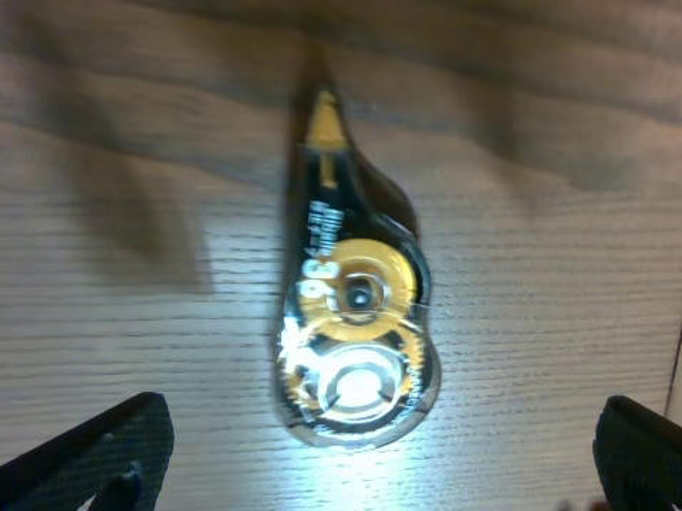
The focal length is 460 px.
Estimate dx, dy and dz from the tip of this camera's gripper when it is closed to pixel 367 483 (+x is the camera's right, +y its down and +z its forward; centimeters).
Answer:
(0.2, 4.7, 6.8)

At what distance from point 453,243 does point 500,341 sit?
40mm

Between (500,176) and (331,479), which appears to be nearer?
(500,176)

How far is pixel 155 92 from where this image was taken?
0.345 ft

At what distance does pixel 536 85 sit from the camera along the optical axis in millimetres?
111

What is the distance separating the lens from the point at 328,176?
103 millimetres

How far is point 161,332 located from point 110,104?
6.0 centimetres

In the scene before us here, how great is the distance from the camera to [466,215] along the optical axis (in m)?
0.124

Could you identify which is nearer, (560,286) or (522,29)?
(522,29)

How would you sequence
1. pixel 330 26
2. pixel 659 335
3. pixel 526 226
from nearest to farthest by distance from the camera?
pixel 330 26 → pixel 526 226 → pixel 659 335

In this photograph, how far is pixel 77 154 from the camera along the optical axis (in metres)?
0.109

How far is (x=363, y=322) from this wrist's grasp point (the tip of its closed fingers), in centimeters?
3.0

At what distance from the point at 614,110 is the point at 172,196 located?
115 millimetres

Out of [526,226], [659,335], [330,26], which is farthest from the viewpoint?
[659,335]

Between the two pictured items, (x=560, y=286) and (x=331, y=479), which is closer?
(x=560, y=286)

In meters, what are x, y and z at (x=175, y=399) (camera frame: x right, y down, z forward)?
(-0.048, 0.042, 0.140)

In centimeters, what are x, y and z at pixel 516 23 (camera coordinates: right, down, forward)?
(4.1, -5.5, 10.5)

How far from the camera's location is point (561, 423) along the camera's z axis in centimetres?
16.2

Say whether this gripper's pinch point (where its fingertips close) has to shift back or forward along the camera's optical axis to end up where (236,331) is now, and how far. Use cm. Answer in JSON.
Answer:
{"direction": "forward", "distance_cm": 3.7}

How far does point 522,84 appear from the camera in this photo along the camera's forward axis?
0.111 m

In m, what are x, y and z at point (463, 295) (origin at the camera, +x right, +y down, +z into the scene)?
(0.037, 0.012, 0.135)

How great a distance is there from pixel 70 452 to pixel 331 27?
0.308 ft

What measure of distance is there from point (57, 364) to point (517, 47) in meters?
0.145

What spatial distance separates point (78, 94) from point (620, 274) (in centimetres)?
15.3

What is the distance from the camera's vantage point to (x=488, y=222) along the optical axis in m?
0.126

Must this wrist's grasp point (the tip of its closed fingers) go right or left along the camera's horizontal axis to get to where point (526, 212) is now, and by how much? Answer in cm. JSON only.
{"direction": "right", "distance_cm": 4.5}

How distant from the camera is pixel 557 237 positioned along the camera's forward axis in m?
0.130
